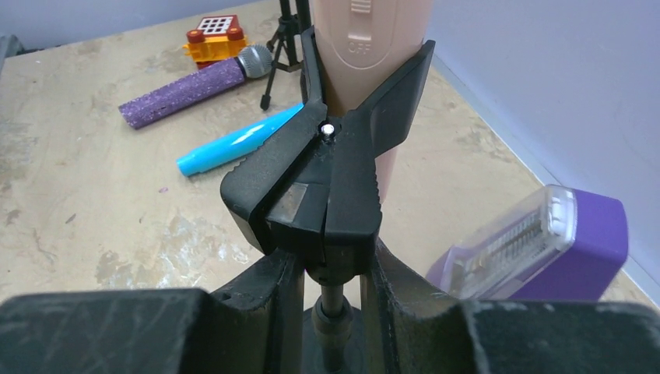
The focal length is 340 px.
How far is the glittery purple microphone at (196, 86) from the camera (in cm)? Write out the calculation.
Actual span ≈ 4.0 cm
Edge pixels: (191, 74), (203, 99)
Span in the image = √((203 - 191)² + (99 - 74)²) = 28 px
Distance = focal length × actual span / span in the image = 340 × 4.0 / 28 = 48.6 cm
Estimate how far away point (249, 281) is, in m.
0.083
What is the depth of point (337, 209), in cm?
8.9
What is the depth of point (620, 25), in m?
0.312
